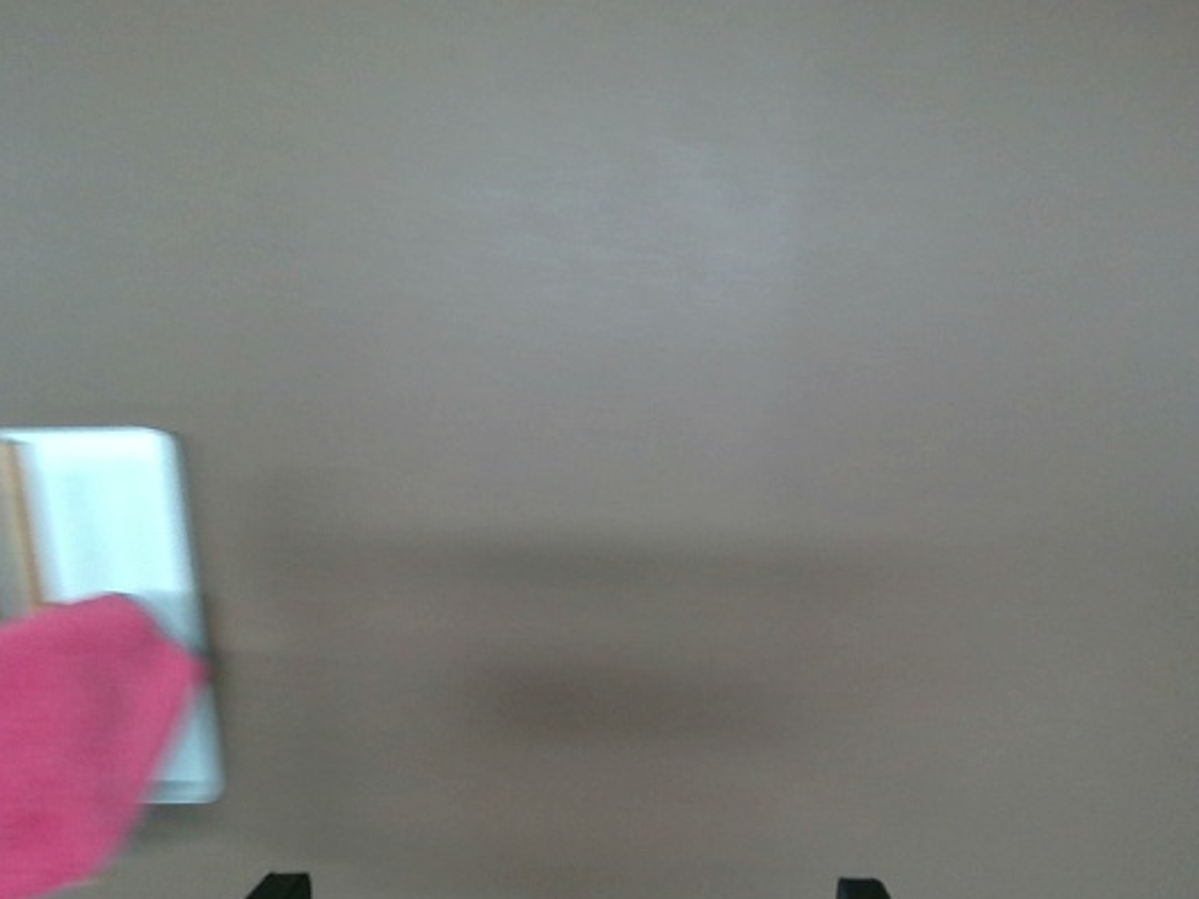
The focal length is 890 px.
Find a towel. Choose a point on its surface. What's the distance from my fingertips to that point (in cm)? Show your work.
Where the fingertips would meet: pixel (579, 889), depth: about 16.4 cm
Towel: pixel (37, 722), depth: about 43.6 cm
Forward = object depth - fingertip depth = 43.6 - 16.4 = 27.2 cm
Right of the fingertips: about -28.7 cm
Down from the fingertips: about 2.1 cm
Straight-line distance = sqrt(forward^2 + right^2 + down^2) = sqrt(27.2^2 + (-28.7)^2 + 2.1^2) = 39.6 cm
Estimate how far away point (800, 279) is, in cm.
49.5
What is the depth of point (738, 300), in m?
0.498
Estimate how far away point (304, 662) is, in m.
0.548
